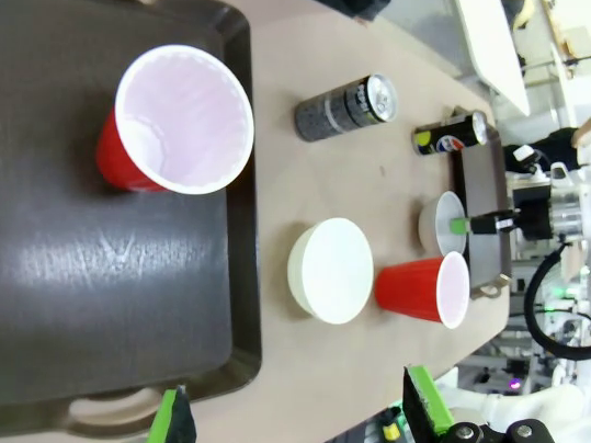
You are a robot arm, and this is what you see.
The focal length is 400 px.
Depth reading at the surface at (115,157)? In centimetres, please. Use a full sentence.
The surface at (115,157) sits 25.4 cm from the camera.

Let me know the depth of the surface at (86,305). In centimetres, please. Use a full sentence.
The surface at (86,305) appears at a camera distance of 29.1 cm.

What distance is the surface at (476,258) from the camera at? In centimetres, please. Use a full sentence.
From where the picture was taken, the surface at (476,258) is about 75.0 cm away.

Determine whether the surface at (304,194) is positioned farther from the camera than the surface at (415,159). (Y/N)
N

